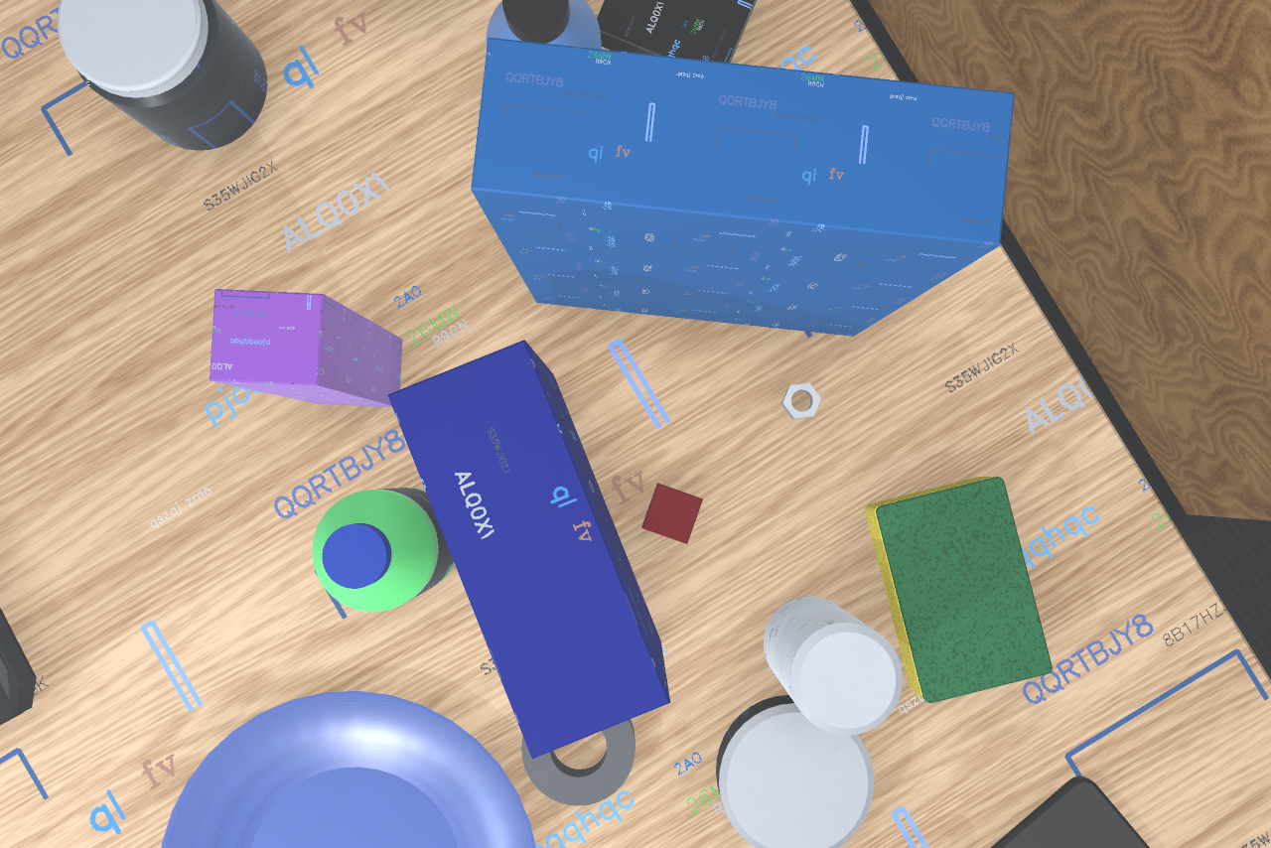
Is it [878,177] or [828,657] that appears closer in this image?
[878,177]

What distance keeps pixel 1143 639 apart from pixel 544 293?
395mm

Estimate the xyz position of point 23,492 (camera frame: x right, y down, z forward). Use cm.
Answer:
(-35.3, 3.9, 73.1)

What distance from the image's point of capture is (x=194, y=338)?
735mm

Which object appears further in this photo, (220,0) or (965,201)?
(220,0)

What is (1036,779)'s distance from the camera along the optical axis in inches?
28.56

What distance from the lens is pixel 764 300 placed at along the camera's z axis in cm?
62.9

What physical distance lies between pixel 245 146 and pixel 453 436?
0.993ft

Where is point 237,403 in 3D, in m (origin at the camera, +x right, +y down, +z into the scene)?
(-0.230, -0.012, 0.733)

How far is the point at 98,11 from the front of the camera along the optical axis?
629 mm

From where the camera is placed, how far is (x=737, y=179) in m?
0.440

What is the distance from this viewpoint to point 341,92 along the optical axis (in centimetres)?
74.0

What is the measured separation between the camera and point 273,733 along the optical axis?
711 millimetres

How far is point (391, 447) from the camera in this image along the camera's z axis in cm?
73.2

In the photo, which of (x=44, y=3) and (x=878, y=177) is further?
(x=44, y=3)

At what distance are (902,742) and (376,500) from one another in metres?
0.331

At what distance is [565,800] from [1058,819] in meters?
0.278
